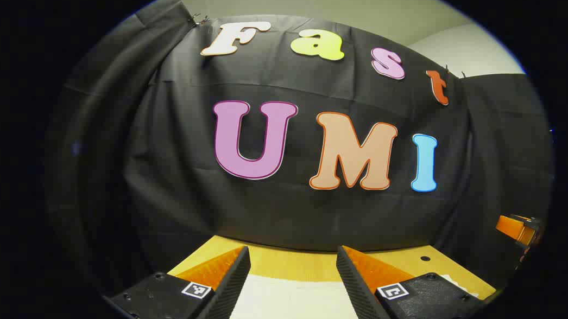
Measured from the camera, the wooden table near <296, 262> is 0.541 metres away.
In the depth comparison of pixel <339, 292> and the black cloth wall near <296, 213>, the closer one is pixel <339, 292>.
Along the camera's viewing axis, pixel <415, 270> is 0.379 metres out.
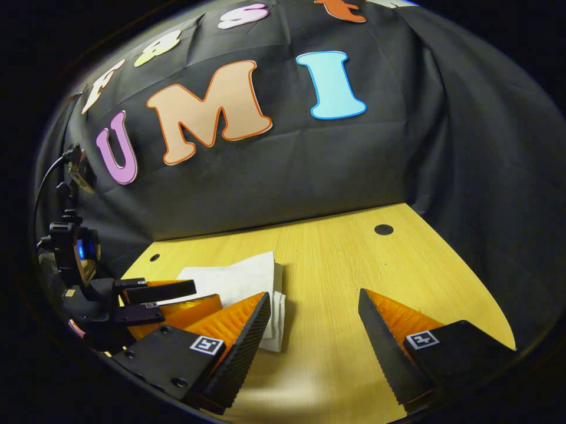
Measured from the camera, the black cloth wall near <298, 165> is 0.510 metres away.
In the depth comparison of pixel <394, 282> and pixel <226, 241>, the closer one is pixel <394, 282>.
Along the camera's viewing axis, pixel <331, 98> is 0.420 metres out.
